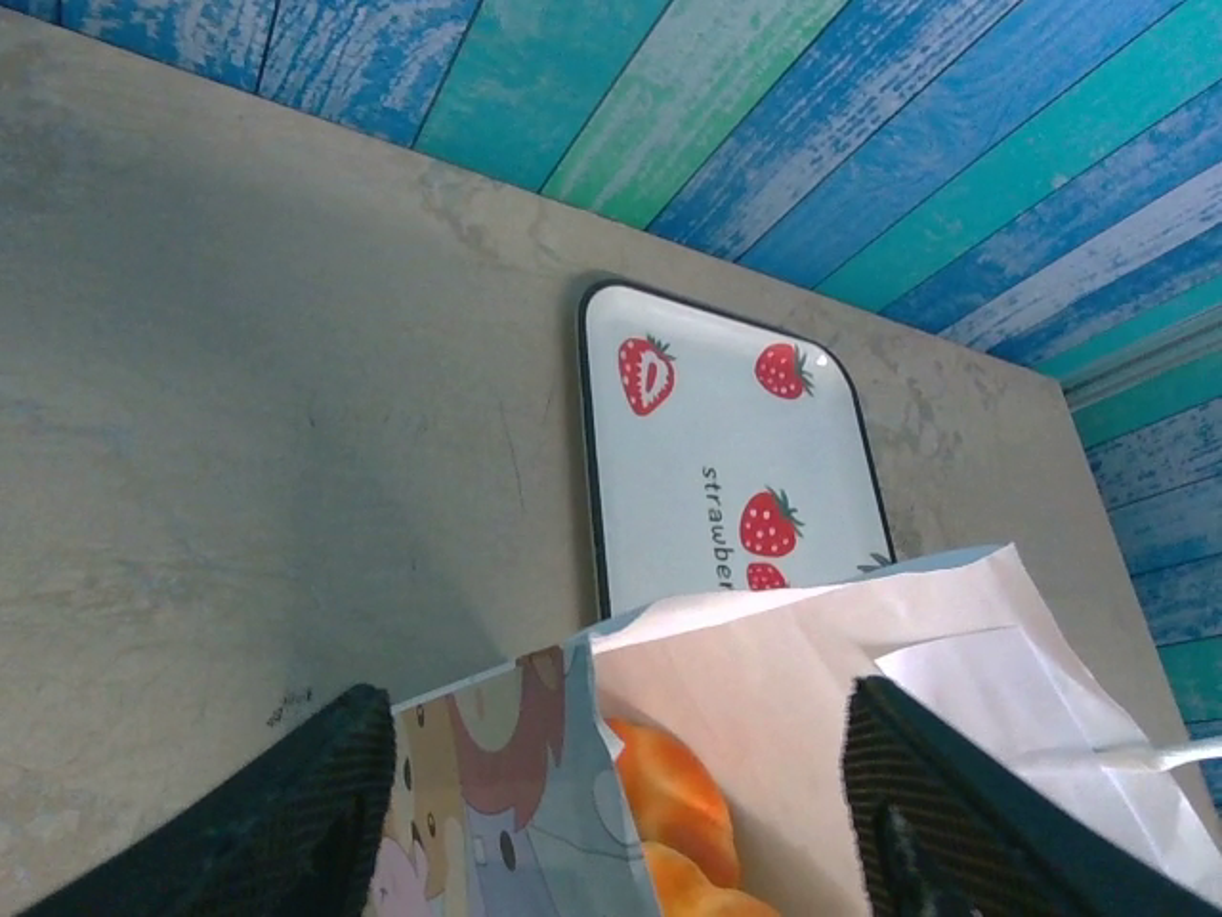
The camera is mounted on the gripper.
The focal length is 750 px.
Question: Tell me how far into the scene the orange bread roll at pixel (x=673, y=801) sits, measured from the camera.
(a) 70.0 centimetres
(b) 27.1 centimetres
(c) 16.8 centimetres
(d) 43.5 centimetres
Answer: b

